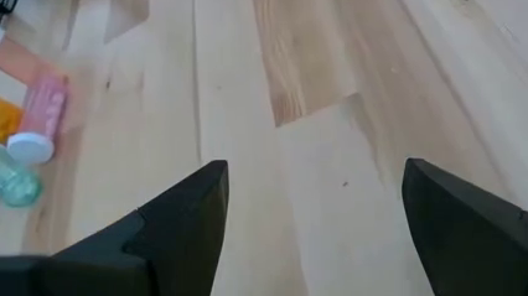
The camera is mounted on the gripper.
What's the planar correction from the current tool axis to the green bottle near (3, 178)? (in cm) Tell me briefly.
Move 18.7 cm to the left and 7.5 cm down.

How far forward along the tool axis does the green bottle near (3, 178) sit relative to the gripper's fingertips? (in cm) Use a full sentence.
The along-axis distance from the fingertips to the green bottle near (3, 178) works out to 12.4 cm.

